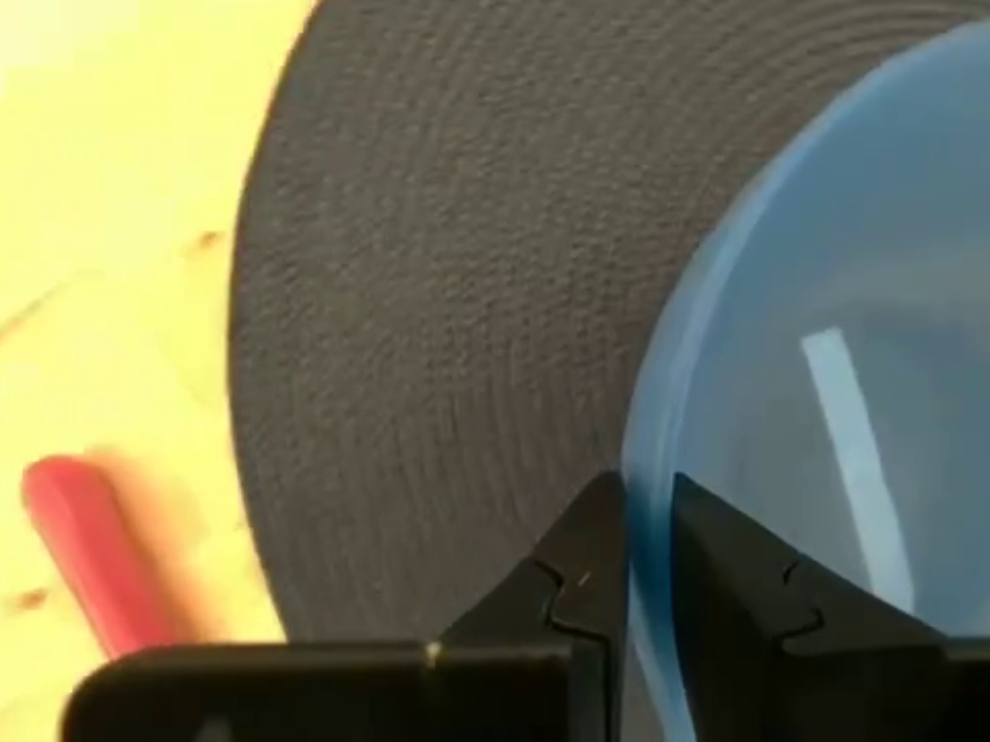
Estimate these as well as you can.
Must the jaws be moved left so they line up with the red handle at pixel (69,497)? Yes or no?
yes
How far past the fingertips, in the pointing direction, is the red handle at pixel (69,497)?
39 mm.
